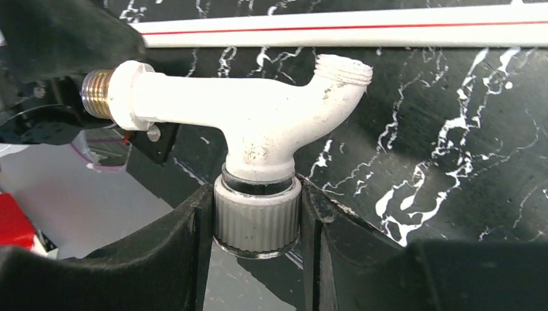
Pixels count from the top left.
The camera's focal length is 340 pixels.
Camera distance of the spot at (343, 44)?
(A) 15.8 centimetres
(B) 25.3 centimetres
B
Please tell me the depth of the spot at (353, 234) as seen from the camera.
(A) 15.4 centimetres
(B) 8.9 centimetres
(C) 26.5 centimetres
B
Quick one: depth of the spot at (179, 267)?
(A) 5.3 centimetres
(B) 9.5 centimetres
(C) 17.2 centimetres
B
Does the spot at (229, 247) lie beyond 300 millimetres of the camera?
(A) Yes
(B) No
B
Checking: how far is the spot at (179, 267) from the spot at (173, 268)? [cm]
0.6 centimetres
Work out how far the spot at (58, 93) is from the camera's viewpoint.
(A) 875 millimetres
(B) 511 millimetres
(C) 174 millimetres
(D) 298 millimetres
D
